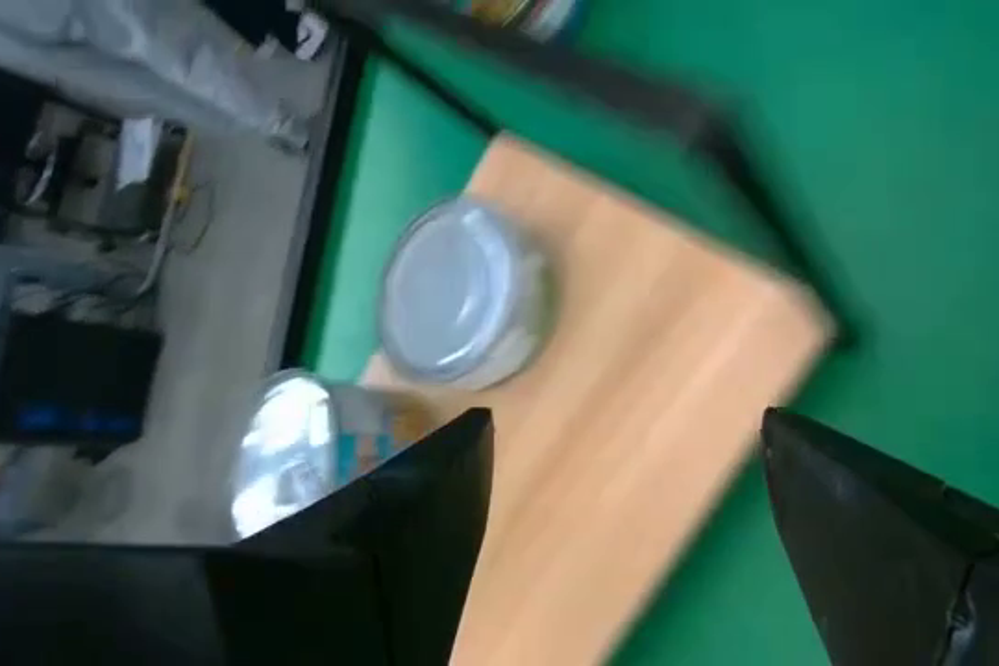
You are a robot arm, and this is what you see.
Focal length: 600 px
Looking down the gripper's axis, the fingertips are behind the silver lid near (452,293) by 15.7 cm.
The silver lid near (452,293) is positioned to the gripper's left.
